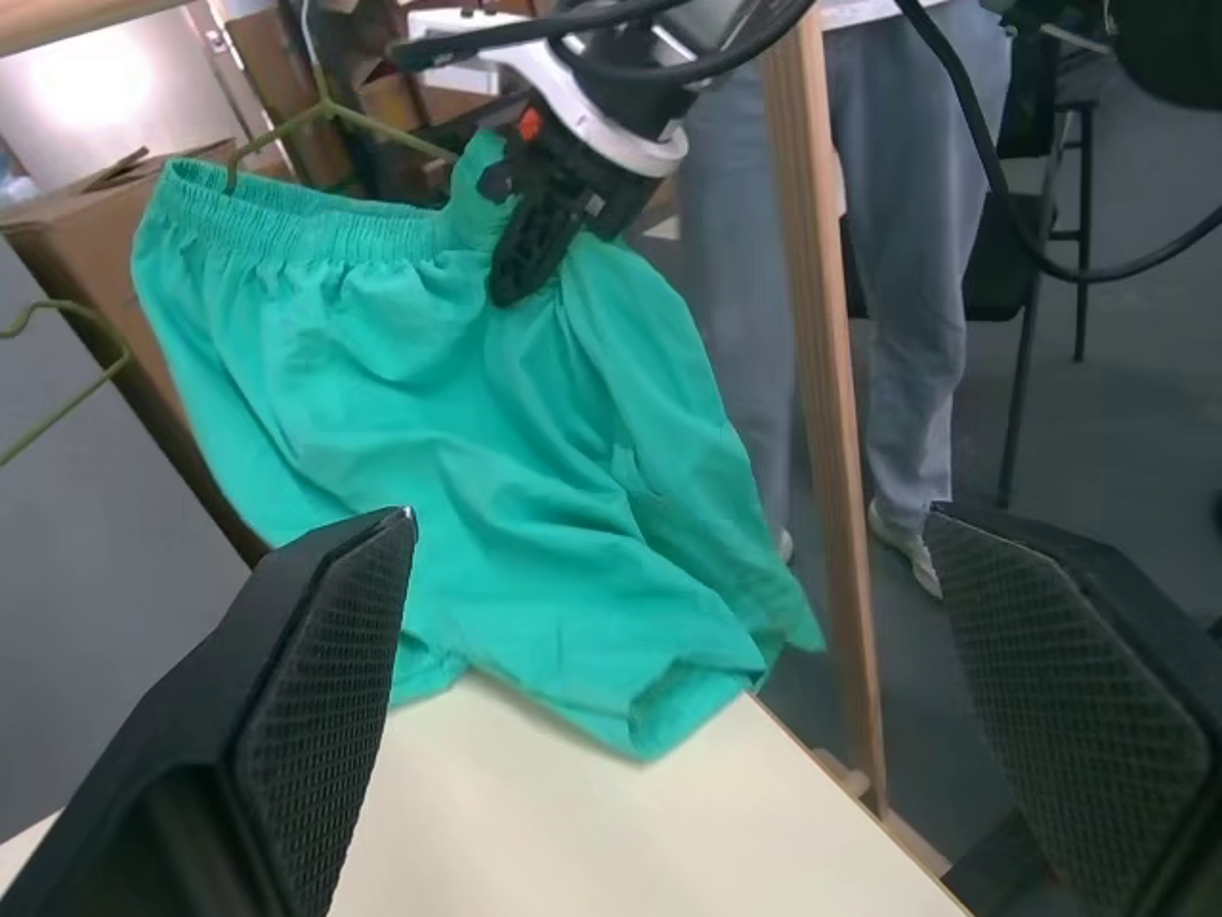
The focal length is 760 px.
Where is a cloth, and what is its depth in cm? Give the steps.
Pixel: (600, 568)
Endpoints: (253, 525), (700, 342)
Size in the image = sqrt((700 - 253)^2 + (525 - 342)^2) = 483 px
Actual size: about 22.4 cm
Depth = focal length * actual size / size in the image = 760 * 22.4 / 483 = 35.2 cm
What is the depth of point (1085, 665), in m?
0.07
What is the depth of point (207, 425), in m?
0.35
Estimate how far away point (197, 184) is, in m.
0.34
